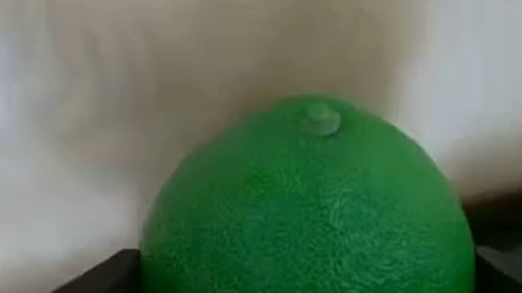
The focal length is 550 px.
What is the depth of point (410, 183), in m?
0.092
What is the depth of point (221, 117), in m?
0.137
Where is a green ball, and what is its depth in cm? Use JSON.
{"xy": [307, 254], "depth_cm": 8.5}
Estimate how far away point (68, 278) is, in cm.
20.6
